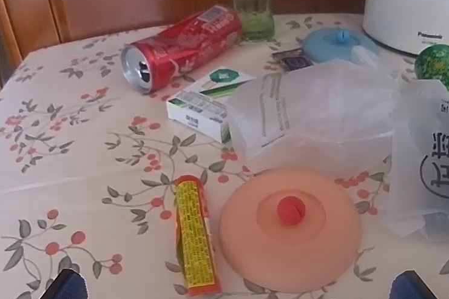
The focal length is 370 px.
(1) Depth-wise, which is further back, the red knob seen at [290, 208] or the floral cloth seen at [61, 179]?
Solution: The floral cloth.
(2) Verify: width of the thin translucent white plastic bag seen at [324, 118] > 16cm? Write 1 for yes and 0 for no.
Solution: 0
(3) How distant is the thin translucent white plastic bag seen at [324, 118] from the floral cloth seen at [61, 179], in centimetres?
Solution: 22.2cm.
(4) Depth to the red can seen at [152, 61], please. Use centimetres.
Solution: 34.9cm.
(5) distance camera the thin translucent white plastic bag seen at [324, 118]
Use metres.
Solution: 0.237m.
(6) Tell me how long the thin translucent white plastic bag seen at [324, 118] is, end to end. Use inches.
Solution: 4.6in.
